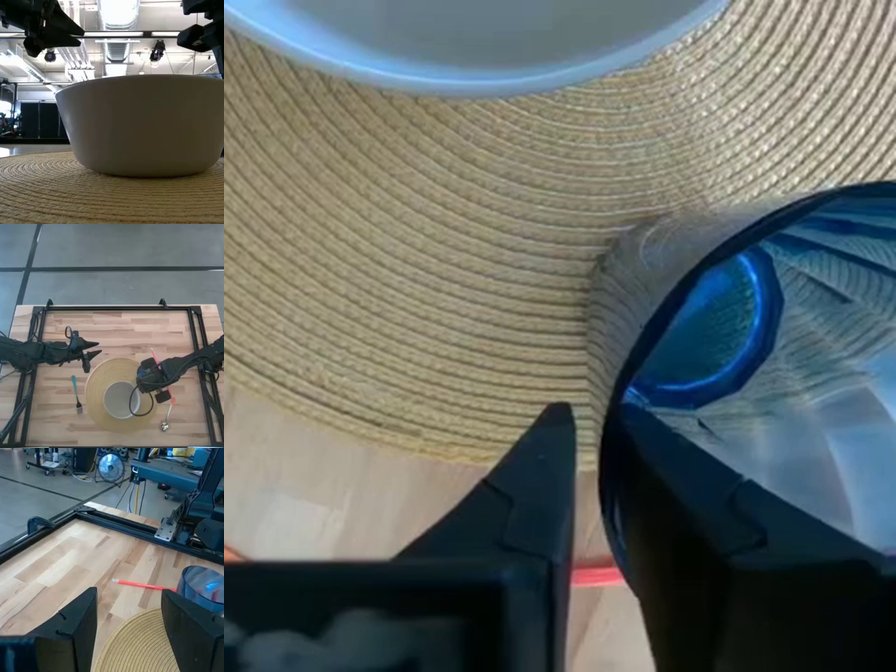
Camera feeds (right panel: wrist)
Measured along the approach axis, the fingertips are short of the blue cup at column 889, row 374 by 0.032 meters.
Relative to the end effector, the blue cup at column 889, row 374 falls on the right.
